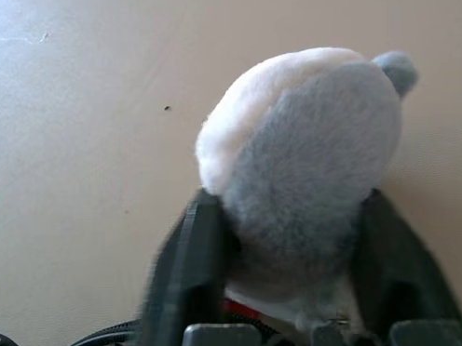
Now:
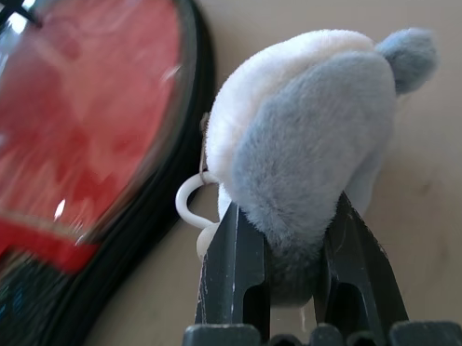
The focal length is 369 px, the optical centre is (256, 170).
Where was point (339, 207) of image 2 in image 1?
on the gripper
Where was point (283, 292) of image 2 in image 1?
on the gripper
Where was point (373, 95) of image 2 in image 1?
moved
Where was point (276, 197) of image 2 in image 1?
moved
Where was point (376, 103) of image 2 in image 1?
moved
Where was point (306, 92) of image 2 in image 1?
moved
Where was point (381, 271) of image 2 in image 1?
on the gripper
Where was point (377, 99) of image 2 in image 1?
moved
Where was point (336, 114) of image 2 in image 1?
moved
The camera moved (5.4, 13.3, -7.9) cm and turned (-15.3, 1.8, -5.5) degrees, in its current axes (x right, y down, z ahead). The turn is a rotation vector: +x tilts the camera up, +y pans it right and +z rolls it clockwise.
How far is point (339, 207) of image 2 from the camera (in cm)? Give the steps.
Match in image 1: it moves with the camera, so can't triangulate
Depth ≈ 9.8 cm
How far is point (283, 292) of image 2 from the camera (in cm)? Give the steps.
Match in image 1: it moves with the camera, so can't triangulate
Depth ≈ 9.5 cm
